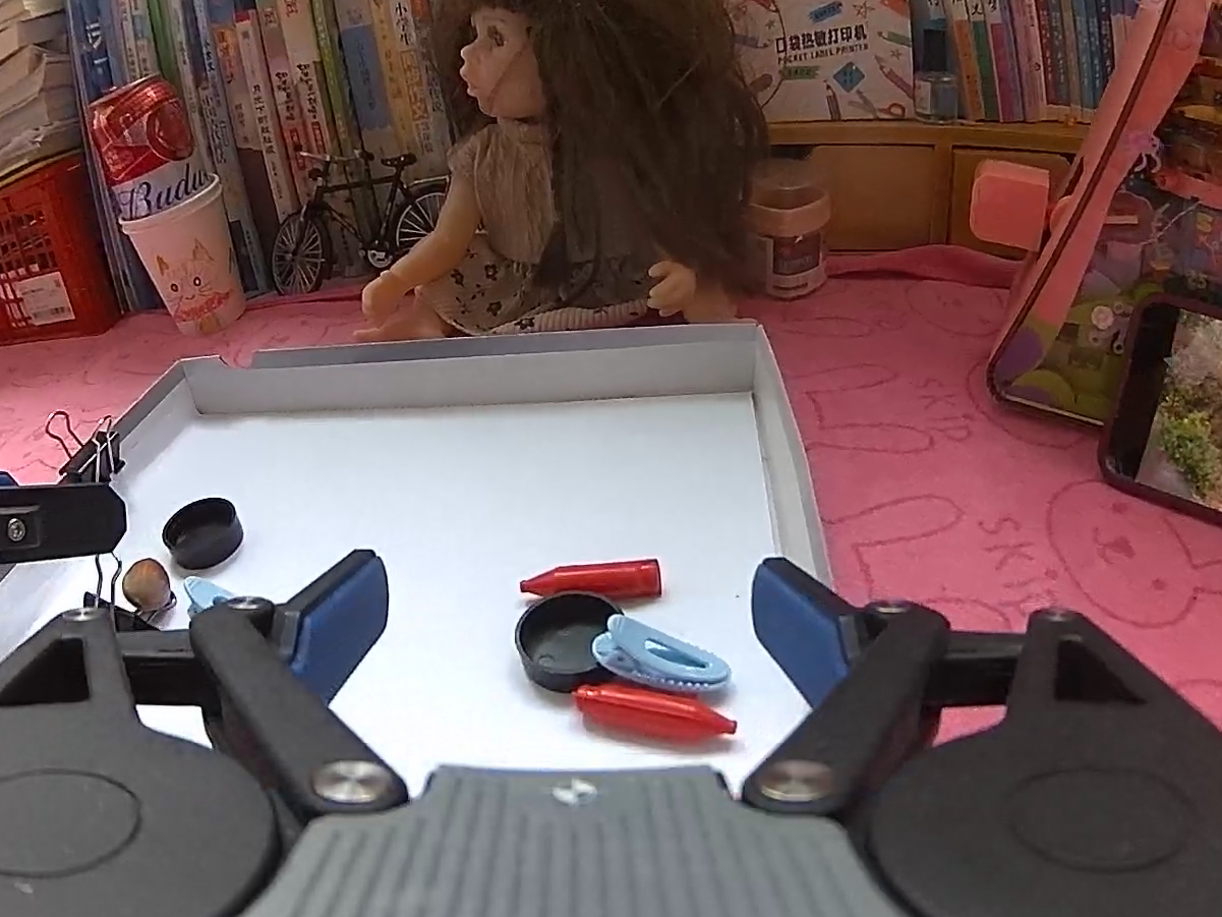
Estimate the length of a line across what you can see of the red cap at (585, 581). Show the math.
Physical size ≈ 4.5 cm
Edge pixels: (520, 585), (660, 577)
Apparent size = √((660 - 520)² + (585 - 577)²) = 140 px
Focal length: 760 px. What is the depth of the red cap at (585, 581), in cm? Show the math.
Distance = focal length · physical size / apparent size = 760 · 4.5 / 140 = 24.4 cm
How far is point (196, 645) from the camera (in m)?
0.082
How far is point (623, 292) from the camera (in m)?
0.385
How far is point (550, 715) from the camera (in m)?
0.203
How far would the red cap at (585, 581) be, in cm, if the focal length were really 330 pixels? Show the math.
Distance = focal length · physical size / apparent size = 330 · 4.5 / 140 = 10.6 cm
